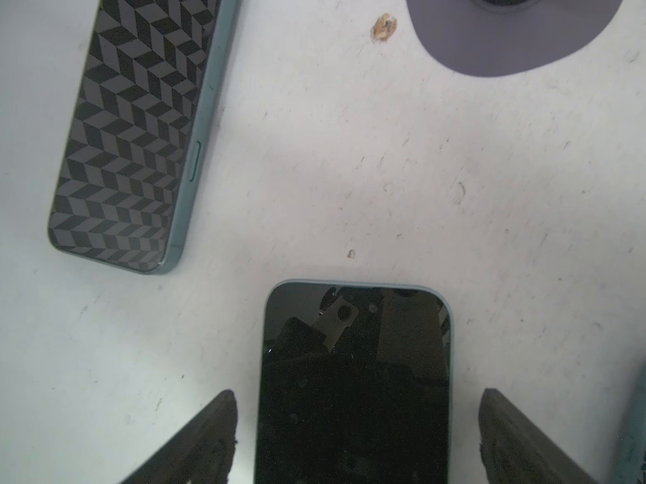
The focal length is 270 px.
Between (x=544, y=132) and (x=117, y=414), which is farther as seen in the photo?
(x=117, y=414)

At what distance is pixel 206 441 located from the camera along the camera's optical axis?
75 mm

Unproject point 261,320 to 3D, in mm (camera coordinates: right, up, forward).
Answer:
(-25, -32, 118)

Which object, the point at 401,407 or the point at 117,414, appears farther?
the point at 117,414

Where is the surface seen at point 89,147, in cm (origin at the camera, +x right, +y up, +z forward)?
(-10.8, 4.1, 14.0)

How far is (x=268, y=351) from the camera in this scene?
0.110 metres

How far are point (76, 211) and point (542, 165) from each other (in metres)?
0.203

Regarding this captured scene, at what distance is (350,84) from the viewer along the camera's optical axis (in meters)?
0.122

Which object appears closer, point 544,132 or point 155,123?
point 544,132

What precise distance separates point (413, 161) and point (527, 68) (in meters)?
0.055

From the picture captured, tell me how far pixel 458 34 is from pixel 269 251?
117 mm

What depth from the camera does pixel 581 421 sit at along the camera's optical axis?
81mm

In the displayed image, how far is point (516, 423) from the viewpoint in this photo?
0.217ft

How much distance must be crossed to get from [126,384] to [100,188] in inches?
3.36

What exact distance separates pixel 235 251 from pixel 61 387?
0.352 feet

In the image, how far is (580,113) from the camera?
0.094 metres

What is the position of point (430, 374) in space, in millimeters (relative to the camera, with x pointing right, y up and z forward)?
(40, -46, 93)

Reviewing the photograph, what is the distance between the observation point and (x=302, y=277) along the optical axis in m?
0.115

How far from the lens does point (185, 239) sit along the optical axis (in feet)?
0.437

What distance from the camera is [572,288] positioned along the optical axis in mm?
87

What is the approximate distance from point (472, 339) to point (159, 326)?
13.5cm
